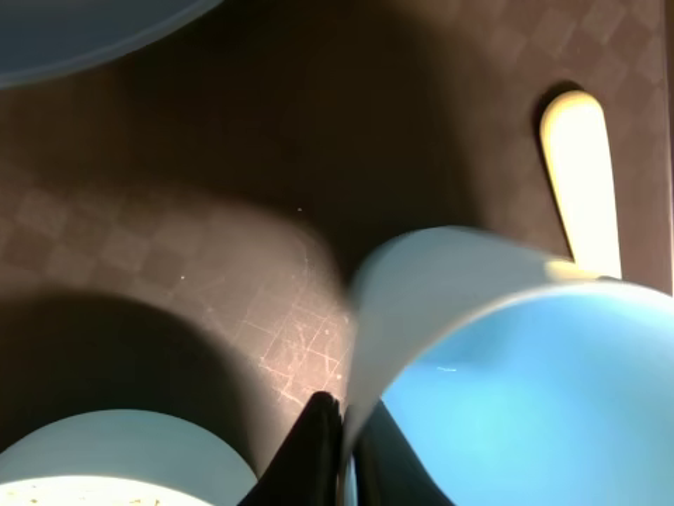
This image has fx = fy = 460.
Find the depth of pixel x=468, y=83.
14.5 centimeters

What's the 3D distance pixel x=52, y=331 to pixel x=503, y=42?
17.0 centimeters

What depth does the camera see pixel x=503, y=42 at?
14.3 centimeters

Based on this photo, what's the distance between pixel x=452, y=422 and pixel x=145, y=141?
12.6 centimeters

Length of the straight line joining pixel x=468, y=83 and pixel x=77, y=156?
12.1 centimeters

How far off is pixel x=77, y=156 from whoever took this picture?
13.3 centimeters

